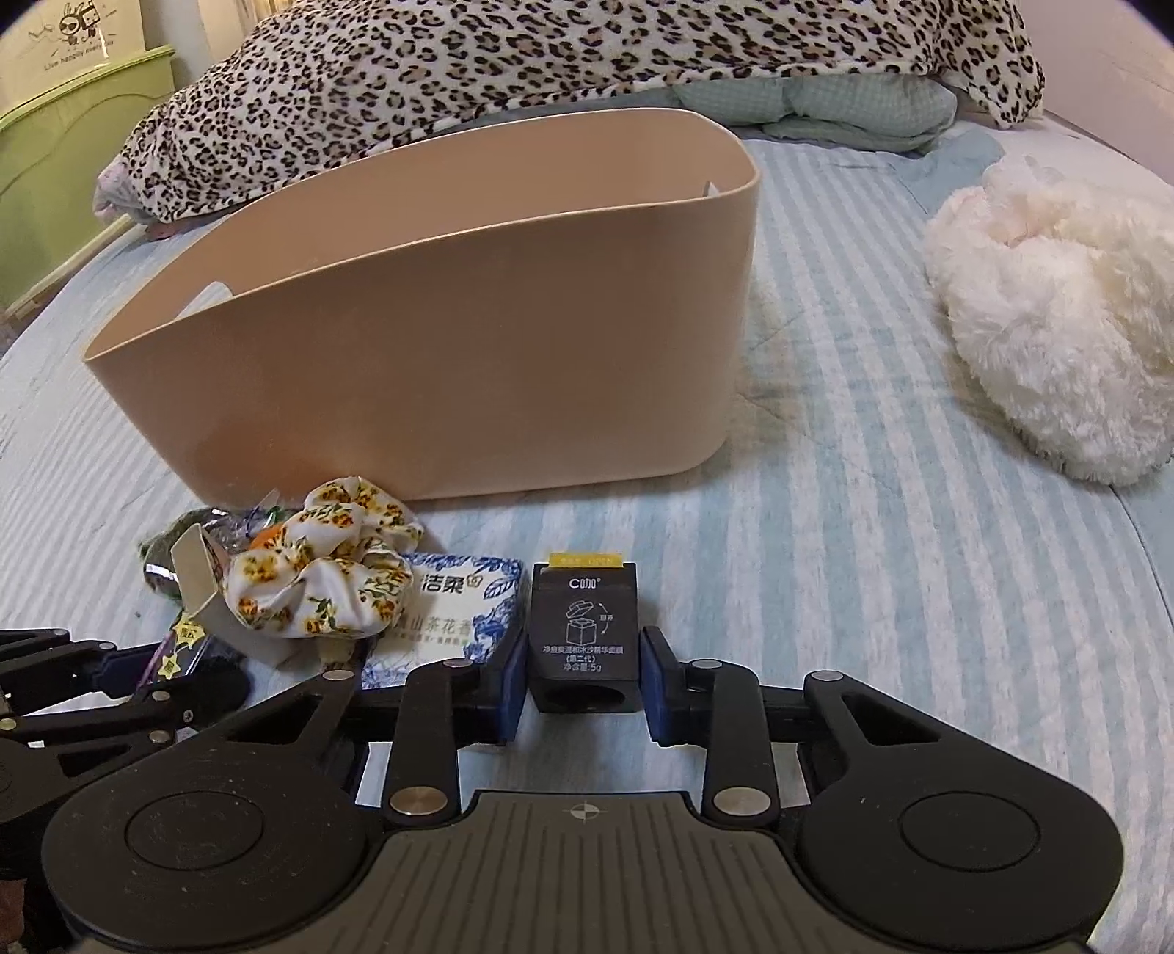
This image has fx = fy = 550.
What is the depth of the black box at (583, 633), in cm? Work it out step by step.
True span ≈ 2.7 cm
Opposite edges: (528, 635), (639, 632)
Span in the image = √((639 - 528)² + (635 - 632)²) = 111 px
Depth = focal length × true span / span in the image = 550 × 2.7 / 111 = 13.4 cm
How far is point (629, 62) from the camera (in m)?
0.477
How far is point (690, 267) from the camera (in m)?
0.140
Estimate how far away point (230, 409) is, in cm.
17.4
